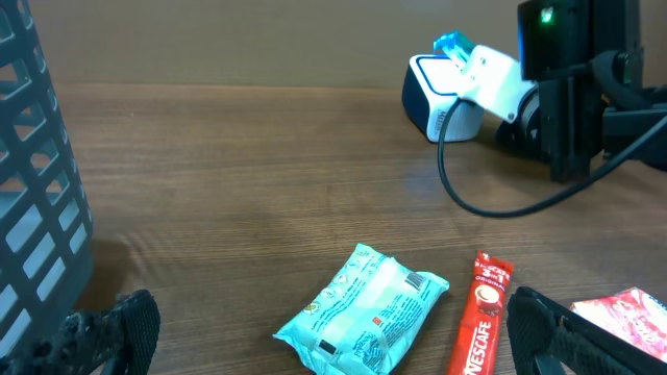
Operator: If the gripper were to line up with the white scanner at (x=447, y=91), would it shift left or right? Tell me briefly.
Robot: Going by the photo, right.
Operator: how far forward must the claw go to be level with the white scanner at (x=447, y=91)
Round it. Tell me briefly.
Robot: 41 centimetres ahead.
